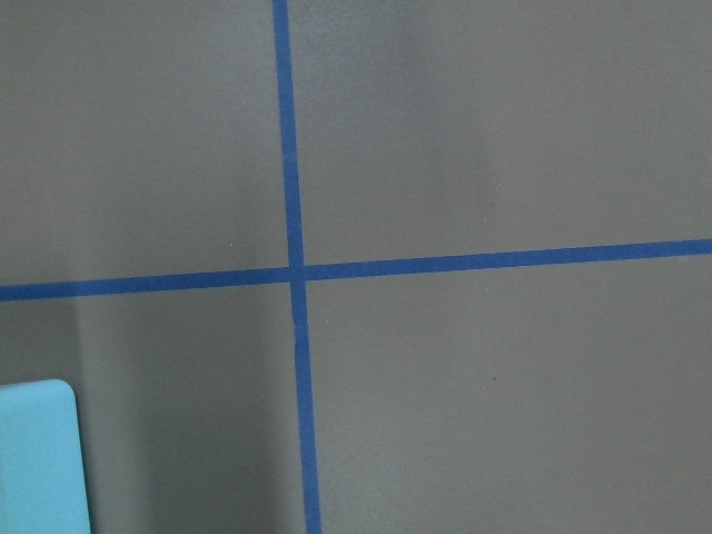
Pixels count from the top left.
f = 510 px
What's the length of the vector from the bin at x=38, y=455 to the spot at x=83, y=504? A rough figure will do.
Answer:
6 cm.
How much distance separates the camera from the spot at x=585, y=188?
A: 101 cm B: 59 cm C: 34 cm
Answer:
C
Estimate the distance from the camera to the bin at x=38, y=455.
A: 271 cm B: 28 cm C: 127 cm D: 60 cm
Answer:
B
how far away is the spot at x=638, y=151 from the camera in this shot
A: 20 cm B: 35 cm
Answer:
B
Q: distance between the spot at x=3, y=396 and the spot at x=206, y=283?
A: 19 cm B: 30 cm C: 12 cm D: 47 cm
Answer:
C
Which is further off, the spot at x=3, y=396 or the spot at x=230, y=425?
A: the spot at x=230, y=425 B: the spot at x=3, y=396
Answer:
A
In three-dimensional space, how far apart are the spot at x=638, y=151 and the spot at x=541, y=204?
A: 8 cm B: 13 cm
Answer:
A
